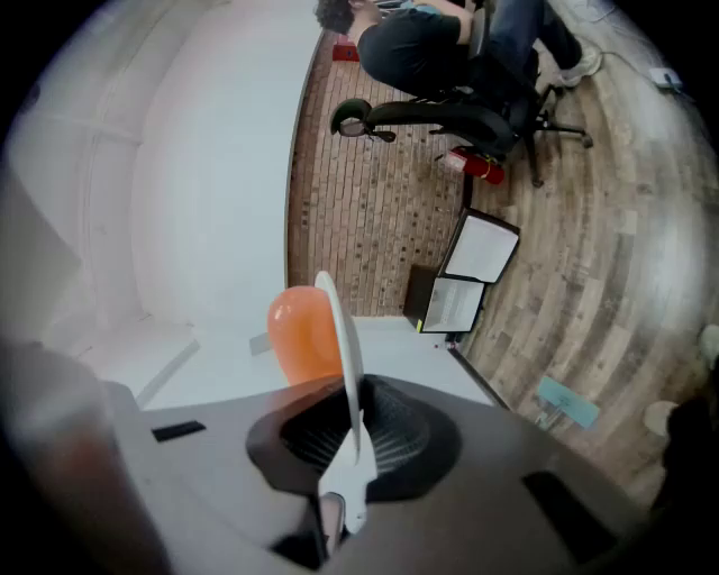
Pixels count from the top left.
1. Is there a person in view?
Yes, a person in a dark shirt is sitting in a chair.
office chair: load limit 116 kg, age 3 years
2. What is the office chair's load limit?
The office chair's load limit is 116 kg.
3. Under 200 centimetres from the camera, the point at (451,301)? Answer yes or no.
yes
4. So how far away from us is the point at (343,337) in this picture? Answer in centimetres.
9.8 centimetres
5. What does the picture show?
A sideways fisheye view of a room with a wood-look floor, a brick wall and a person in an office chair, with a gripper and a rounded orange object in the foreground.
